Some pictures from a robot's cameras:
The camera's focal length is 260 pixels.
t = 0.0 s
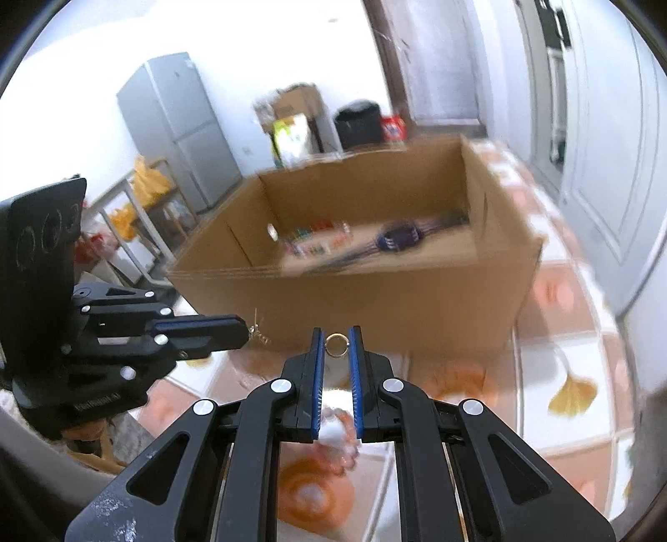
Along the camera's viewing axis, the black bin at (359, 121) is 1.504 m out.
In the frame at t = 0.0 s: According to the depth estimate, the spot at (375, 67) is 1.473 m from the camera.
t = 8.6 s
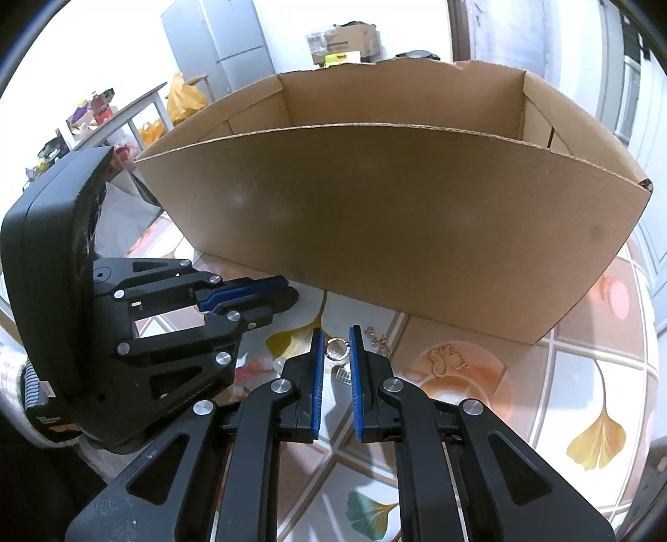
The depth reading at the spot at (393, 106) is 0.229 m.
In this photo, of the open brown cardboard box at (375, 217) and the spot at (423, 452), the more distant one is the open brown cardboard box at (375, 217).
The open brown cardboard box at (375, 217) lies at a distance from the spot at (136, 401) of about 0.118 m.
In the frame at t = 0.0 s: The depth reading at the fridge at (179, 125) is 1.517 m.
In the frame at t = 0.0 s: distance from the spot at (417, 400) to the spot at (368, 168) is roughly 0.298 m
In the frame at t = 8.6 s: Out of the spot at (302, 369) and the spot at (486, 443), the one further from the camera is the spot at (302, 369).
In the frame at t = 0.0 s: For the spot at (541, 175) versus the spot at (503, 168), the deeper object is the spot at (541, 175).
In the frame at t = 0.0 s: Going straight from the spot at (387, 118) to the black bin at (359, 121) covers 0.324 m.
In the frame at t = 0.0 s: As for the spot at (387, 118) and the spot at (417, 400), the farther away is the spot at (387, 118).
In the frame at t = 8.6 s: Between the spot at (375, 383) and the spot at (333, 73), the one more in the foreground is the spot at (375, 383).
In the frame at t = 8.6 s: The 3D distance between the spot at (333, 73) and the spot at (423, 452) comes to 0.319 m.
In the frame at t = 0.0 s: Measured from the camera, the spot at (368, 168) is 0.310 m away.
